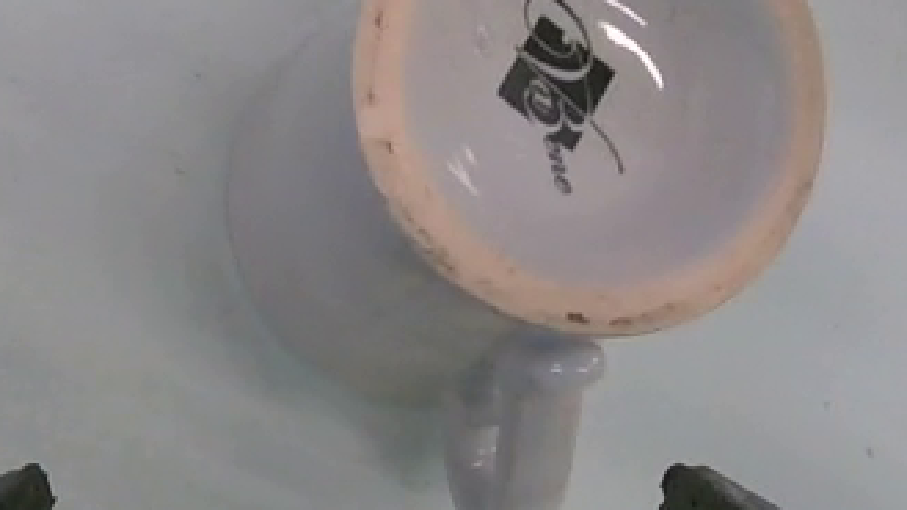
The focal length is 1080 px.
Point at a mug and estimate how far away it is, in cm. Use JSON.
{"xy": [555, 147], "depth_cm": 14.4}
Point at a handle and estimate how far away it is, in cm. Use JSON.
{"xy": [516, 401], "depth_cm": 17.2}
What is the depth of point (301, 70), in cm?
22.3
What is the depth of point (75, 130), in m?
0.218
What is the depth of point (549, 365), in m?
0.163
